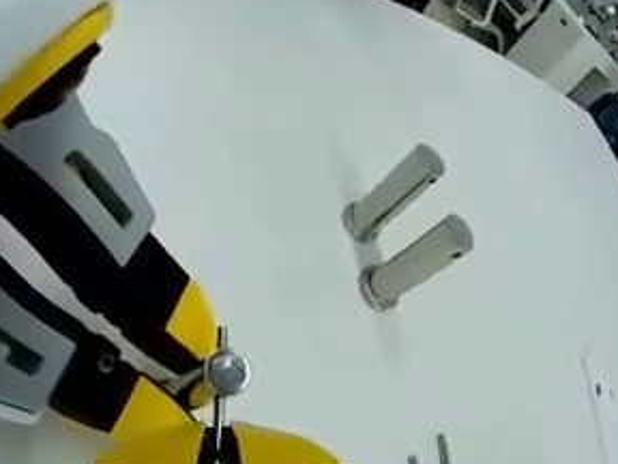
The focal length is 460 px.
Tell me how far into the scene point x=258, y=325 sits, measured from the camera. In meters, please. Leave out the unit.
0.202
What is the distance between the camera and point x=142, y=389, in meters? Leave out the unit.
0.117
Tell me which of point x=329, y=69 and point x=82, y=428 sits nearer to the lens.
point x=82, y=428
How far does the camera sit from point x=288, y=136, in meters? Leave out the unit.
0.278
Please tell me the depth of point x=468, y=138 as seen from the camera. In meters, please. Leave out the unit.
0.414
